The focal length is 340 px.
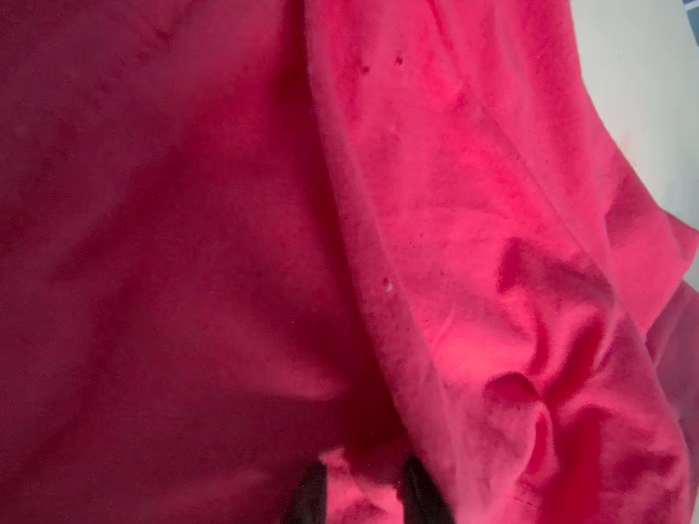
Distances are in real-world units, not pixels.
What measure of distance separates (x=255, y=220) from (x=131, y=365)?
1.48 inches

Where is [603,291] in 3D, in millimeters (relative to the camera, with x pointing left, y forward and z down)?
(-101, 128, 11)

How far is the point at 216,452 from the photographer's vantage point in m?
0.07

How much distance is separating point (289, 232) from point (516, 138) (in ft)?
0.29

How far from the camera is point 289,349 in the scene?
8.3cm

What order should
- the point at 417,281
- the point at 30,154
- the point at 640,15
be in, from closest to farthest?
the point at 30,154
the point at 417,281
the point at 640,15

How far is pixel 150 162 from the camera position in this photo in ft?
0.23

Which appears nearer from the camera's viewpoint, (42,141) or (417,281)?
(42,141)

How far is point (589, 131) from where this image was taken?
0.430 ft

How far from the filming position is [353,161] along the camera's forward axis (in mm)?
83

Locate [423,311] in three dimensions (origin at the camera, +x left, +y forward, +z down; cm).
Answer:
(-2.3, 10.2, 1.5)

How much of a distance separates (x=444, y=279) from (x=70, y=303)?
93 millimetres

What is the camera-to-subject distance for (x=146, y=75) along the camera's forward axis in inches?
2.67

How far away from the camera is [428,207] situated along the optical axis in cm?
10.4

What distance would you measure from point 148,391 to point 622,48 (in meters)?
0.26

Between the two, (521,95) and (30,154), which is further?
(521,95)

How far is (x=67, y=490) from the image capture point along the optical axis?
0.06 m

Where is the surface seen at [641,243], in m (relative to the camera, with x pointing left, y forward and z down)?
(-0.136, 0.150, -0.008)

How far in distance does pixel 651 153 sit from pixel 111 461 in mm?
313

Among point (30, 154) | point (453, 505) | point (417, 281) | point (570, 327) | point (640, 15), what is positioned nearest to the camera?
point (30, 154)

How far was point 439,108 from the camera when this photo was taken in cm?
10.4

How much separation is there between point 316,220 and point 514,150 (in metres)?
0.08

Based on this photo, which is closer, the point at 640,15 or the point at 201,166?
the point at 201,166
